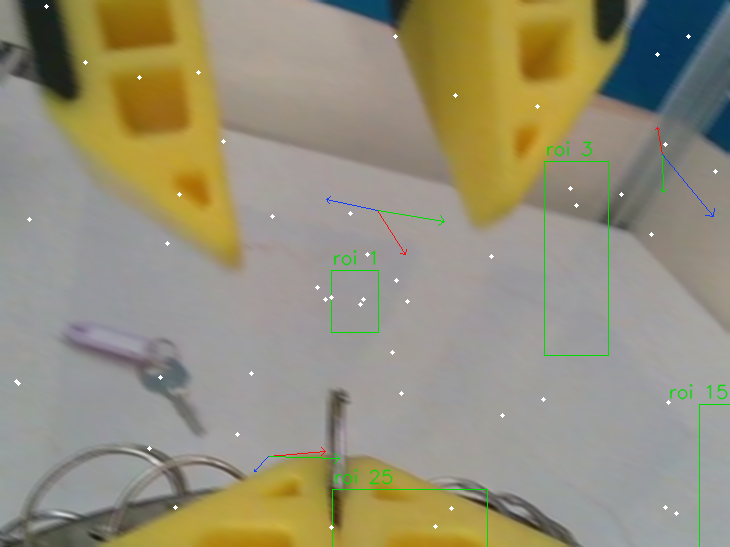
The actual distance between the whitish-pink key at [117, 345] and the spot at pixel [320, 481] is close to 0.28 m.
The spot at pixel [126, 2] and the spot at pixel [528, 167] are 0.07 m apart.
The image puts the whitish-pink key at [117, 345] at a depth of 0.33 m.
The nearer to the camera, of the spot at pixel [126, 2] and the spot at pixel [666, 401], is the spot at pixel [126, 2].
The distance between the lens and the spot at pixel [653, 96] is 0.78 m.
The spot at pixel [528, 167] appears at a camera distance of 0.11 m.
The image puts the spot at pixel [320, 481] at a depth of 0.08 m.
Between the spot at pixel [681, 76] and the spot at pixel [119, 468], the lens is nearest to the spot at pixel [119, 468].
